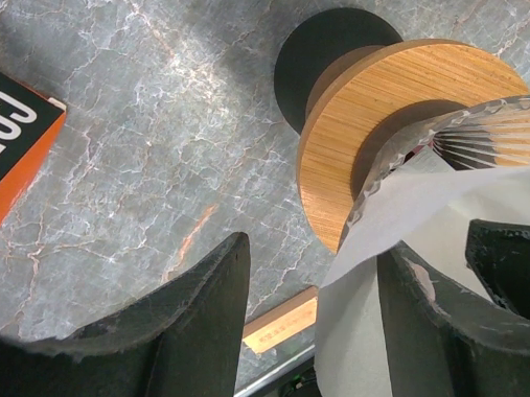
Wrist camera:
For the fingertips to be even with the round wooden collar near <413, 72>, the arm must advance 5.0 centimeters.
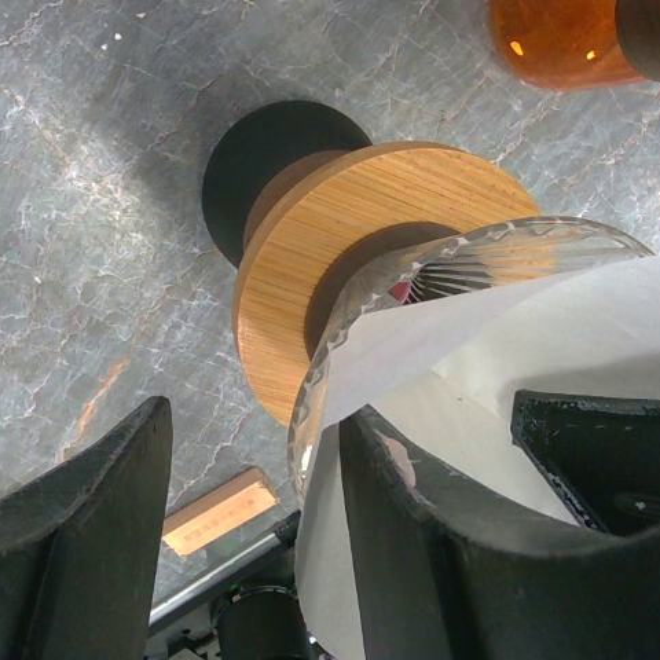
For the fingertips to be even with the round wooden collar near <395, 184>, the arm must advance 5.1 centimeters.
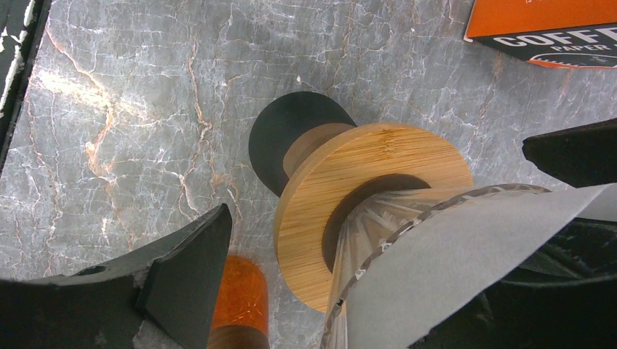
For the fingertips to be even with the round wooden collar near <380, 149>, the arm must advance 0.7 centimeters.
